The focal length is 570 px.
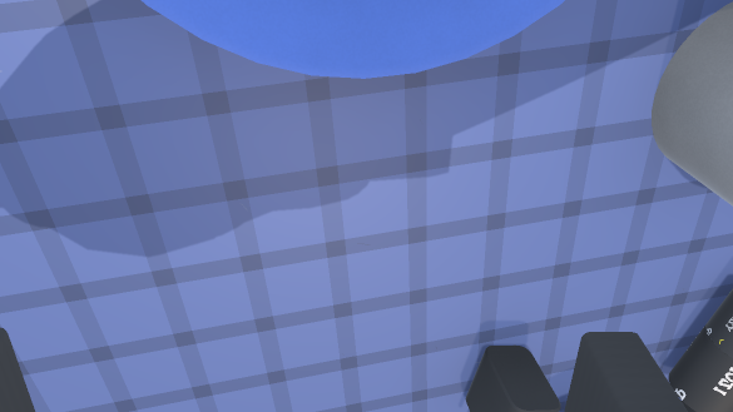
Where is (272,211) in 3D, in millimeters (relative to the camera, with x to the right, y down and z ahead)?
(-32, 2, 193)

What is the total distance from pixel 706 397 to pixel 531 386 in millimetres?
91

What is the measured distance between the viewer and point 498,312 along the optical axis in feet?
0.793

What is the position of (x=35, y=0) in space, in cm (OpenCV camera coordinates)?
(-8.4, -5.2, 14.6)

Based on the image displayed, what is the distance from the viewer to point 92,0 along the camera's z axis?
5.85 inches

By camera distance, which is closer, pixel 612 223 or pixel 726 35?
pixel 726 35

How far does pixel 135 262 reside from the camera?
19.4 cm

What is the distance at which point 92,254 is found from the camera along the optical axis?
0.619ft

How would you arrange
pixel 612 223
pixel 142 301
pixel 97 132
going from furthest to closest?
pixel 612 223 > pixel 142 301 > pixel 97 132

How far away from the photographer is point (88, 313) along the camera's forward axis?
0.201 metres

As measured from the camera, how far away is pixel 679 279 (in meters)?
0.253

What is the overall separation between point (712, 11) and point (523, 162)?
0.246 feet

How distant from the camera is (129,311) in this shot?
0.669 feet

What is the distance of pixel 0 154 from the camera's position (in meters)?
0.165

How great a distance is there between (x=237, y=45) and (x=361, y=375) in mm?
157

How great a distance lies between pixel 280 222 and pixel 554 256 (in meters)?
0.111

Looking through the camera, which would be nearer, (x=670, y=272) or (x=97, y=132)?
(x=97, y=132)
